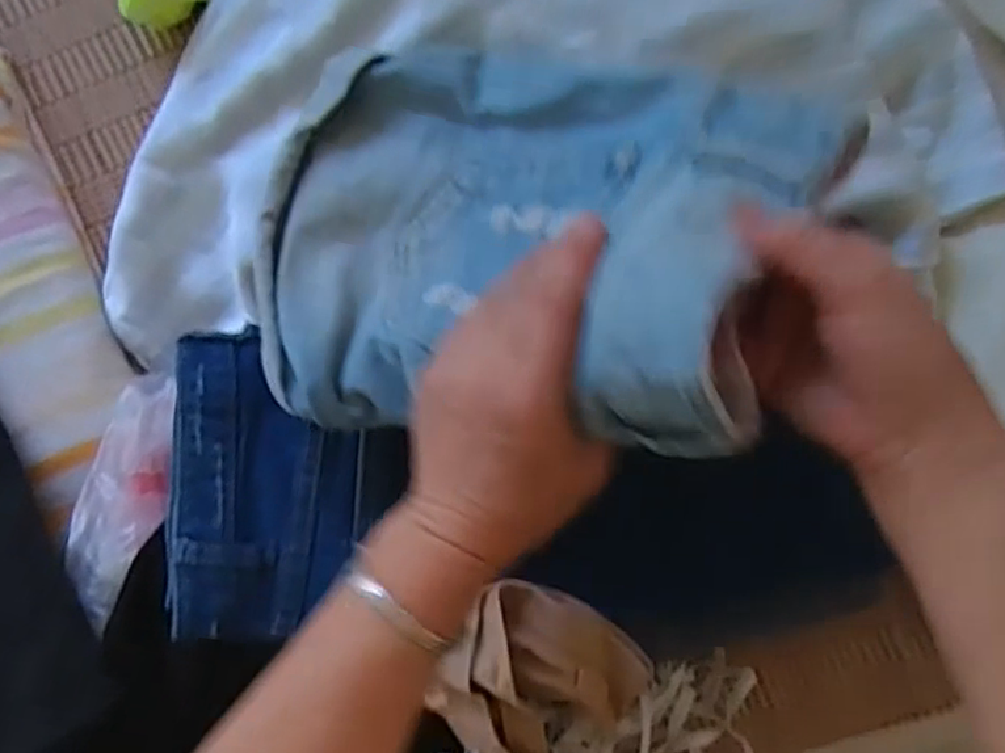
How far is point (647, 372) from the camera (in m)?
0.329
